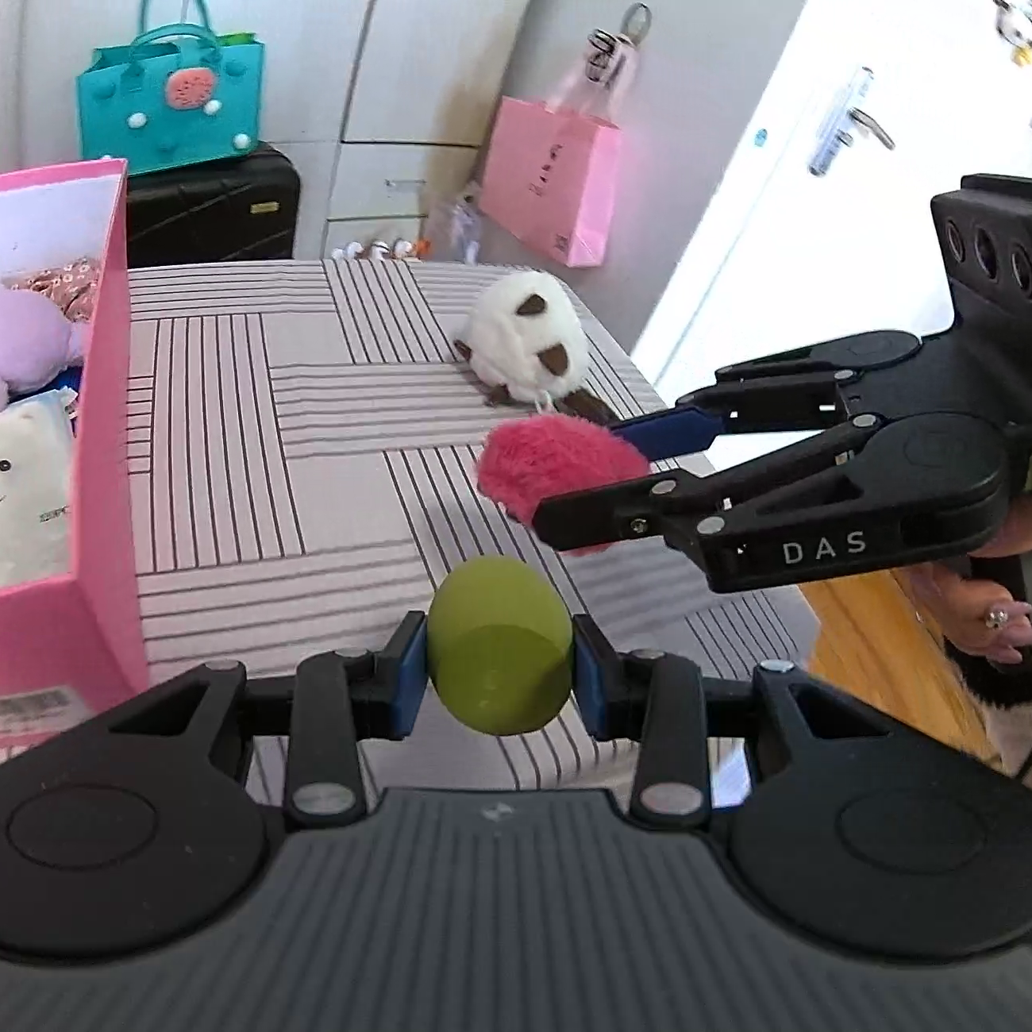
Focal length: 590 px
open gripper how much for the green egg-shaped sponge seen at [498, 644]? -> 3.4 cm
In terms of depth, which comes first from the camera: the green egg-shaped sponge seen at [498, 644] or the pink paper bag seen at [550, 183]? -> the green egg-shaped sponge
